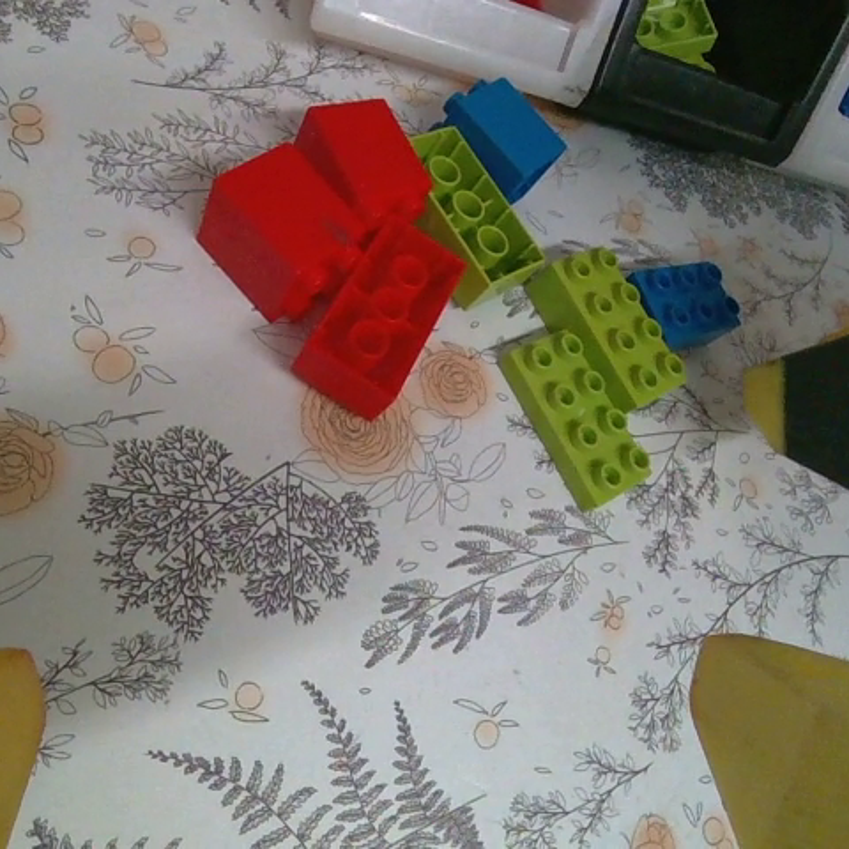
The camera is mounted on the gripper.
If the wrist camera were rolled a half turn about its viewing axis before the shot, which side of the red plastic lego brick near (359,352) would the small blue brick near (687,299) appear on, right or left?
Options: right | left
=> left
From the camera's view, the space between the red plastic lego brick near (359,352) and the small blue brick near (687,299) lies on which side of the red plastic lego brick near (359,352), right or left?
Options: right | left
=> right
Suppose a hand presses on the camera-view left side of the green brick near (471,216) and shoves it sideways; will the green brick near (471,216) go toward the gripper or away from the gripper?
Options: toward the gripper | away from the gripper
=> away from the gripper
